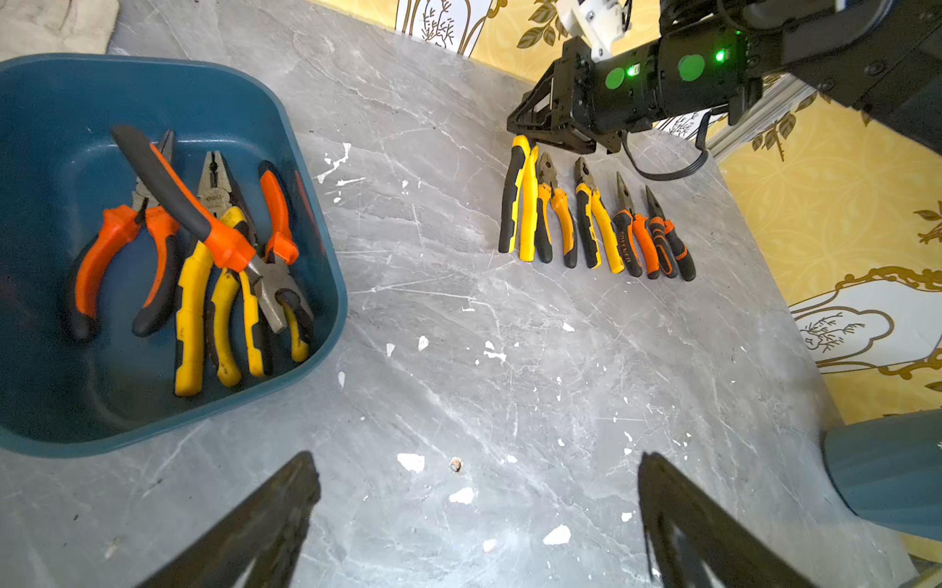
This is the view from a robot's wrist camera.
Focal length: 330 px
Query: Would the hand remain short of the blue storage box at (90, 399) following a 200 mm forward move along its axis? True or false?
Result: false
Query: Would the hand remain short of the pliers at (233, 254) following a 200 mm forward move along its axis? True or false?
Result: false
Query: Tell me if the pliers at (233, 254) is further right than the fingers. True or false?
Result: false
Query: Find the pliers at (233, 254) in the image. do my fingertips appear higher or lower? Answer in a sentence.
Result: In the image, the fingertips appear lower than the pliers at (233, 254).
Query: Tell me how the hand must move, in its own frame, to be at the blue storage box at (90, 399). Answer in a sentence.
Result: You'd move 228 mm to the left, 57 mm down and 83 mm forward.
